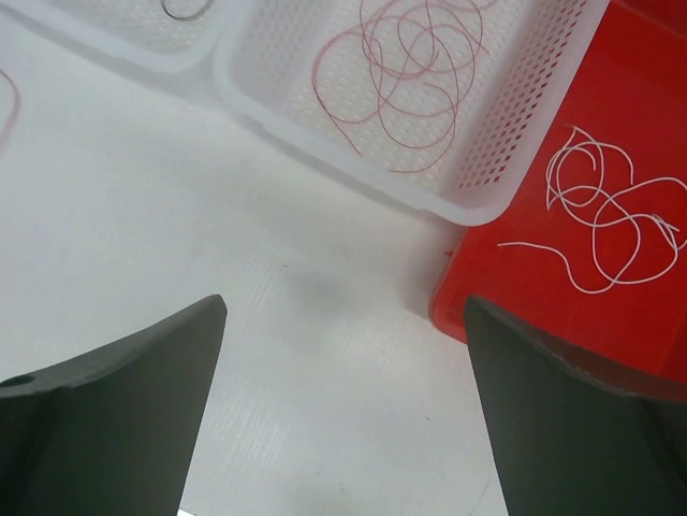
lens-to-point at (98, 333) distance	16.0 inches
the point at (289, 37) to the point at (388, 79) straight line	4.3 inches
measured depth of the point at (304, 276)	16.8 inches
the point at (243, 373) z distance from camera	16.4 inches
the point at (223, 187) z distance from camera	16.8 inches
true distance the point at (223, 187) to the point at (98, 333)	7.4 inches
